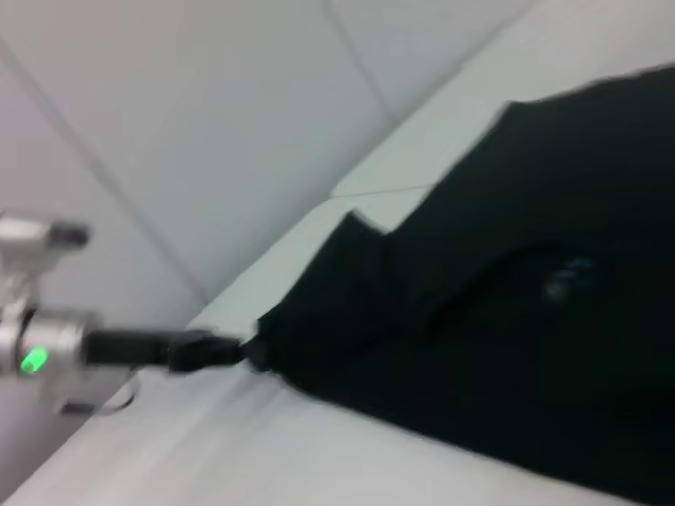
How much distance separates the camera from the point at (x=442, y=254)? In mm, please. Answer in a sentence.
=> The estimated depth of the point at (x=442, y=254) from the camera is 549 millimeters.
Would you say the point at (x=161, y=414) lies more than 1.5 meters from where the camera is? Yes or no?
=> No
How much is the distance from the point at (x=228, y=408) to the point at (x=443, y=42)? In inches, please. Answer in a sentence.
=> The point at (x=228, y=408) and the point at (x=443, y=42) are 28.2 inches apart.
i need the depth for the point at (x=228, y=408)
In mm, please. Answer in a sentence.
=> The point at (x=228, y=408) is at a depth of 564 millimeters.
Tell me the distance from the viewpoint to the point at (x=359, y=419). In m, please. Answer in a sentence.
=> The estimated depth of the point at (x=359, y=419) from the camera is 0.436 meters.
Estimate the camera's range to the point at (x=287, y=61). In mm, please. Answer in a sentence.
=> Measured from the camera, the point at (x=287, y=61) is 913 millimeters away.
